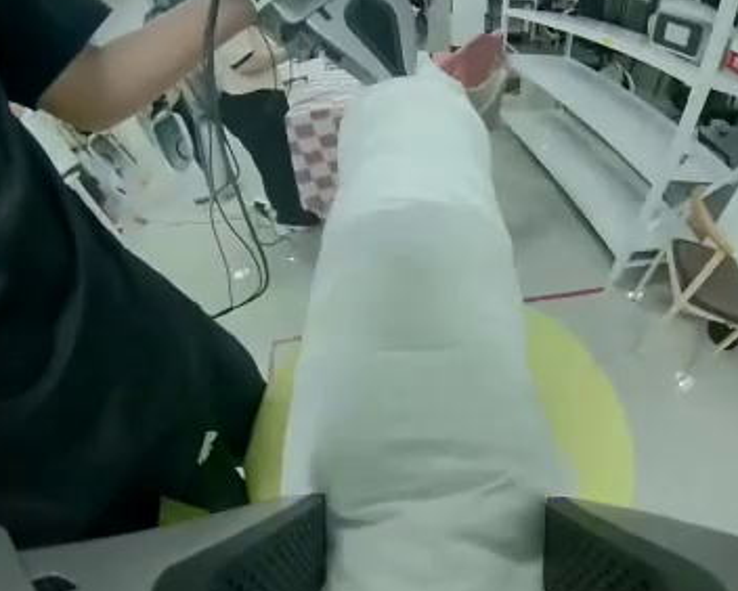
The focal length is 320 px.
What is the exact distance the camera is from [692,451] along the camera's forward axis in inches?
29.25

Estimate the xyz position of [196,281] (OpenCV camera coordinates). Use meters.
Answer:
(-1.133, -0.108, 2.037)

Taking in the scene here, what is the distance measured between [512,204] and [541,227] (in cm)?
27.3

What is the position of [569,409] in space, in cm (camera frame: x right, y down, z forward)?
(29.9, 16.9, 39.3)

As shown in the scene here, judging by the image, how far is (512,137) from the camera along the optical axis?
245.9 cm

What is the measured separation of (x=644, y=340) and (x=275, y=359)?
5.772ft

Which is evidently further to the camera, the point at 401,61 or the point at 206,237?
the point at 206,237

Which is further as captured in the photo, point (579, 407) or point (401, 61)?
point (579, 407)

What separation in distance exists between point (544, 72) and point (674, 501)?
105.42 inches

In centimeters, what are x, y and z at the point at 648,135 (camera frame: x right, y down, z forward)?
(133.2, -87.3, 114.3)

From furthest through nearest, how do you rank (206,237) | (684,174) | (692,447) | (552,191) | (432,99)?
(206,237) > (552,191) > (684,174) > (692,447) > (432,99)

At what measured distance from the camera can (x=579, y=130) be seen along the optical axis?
6.893 feet

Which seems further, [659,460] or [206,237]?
[206,237]

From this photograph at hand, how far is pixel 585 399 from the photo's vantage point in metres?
0.395

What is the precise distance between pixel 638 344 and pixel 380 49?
1.540 meters

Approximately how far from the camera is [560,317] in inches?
50.87

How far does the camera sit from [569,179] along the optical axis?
67.10 inches

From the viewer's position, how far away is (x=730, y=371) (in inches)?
34.06

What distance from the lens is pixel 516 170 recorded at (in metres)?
2.117

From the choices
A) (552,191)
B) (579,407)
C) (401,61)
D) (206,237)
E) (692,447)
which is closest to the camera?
(401,61)

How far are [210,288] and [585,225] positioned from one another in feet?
7.666

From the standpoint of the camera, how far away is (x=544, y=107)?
8.310 feet

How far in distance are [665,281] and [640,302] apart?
0.906ft
